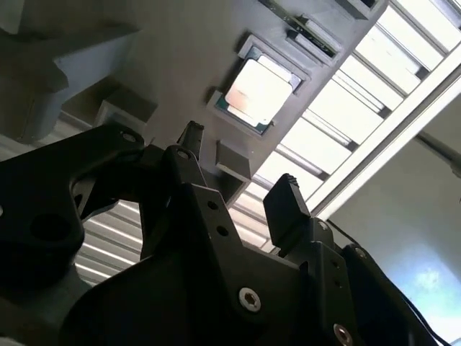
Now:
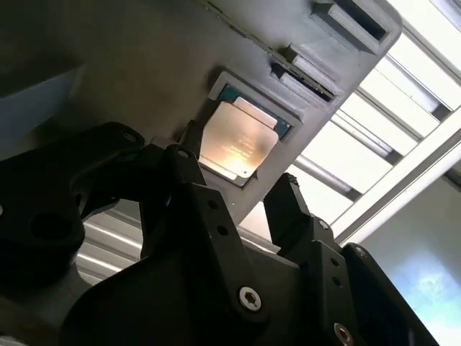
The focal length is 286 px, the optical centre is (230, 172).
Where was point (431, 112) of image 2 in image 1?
[415, 73]
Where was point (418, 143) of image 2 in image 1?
[403, 99]
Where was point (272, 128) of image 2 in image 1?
[287, 82]
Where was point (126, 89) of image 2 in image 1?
[172, 51]
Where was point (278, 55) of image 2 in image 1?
[294, 19]
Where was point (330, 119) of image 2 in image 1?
[333, 77]
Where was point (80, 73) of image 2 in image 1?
[137, 37]
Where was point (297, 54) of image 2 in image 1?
[308, 19]
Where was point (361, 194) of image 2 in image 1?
[358, 145]
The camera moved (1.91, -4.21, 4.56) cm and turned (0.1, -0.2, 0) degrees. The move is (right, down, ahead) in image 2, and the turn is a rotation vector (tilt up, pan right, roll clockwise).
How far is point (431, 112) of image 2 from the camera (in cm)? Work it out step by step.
Match in image 1: (415, 73)
Lens distortion: small
With the camera's turn undone = (415, 73) rotated by (-0.1, 0.2, 0) degrees = (416, 73)
Parallax in y = 73 - 112 = -39 px
Pixels from centre = 73 - 172 = -99 px
Depth = (focal length · move down - pixels from centre · move ahead) / parallax = (286 · (-4.21) - (-99) · 4.56) / (-39) = (-1204.06 - (-451.44)) / (-39) = -752.62 / (-39) = 19.3 cm
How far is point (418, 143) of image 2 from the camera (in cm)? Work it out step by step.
Match in image 1: (403, 99)
Lens distortion: small
With the camera's turn undone = (403, 99) rotated by (-0.1, 0.2, 0) degrees = (404, 99)
Parallax in y = 99 - 143 = -44 px
Pixels from centre = 99 - 172 = -73 px
Depth = (focal length · move down - pixels from centre · move ahead) / parallax = (286 · (-4.21) - (-73) · 4.56) / (-44) = (-1204.06 - (-332.88)) / (-44) = -871.18 / (-44) = 19.8 cm
